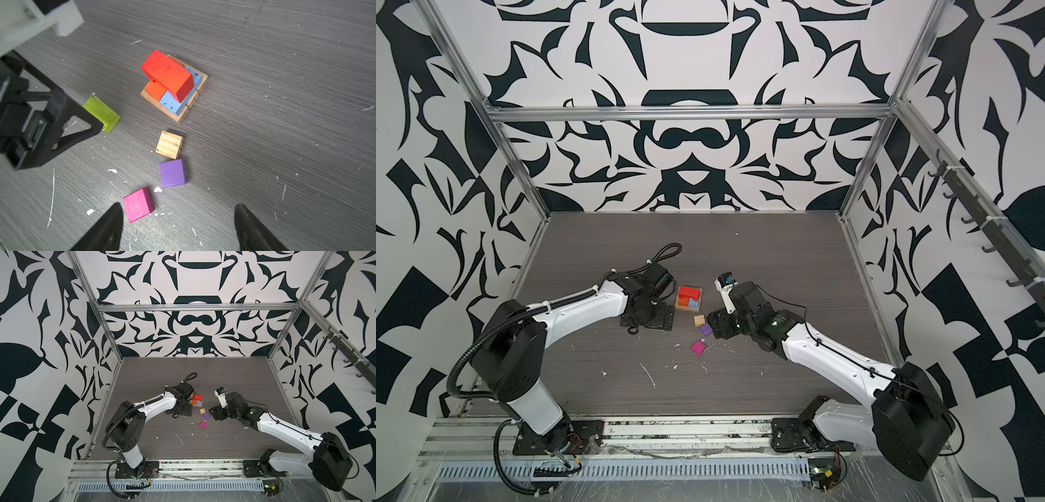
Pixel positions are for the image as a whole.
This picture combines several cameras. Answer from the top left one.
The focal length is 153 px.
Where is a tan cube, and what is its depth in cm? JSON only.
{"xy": [169, 144], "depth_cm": 20.6}
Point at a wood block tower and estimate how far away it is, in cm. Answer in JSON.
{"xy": [174, 84], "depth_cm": 17.5}
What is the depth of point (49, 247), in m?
0.219
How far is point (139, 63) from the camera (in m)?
0.268
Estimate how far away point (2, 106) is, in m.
0.112
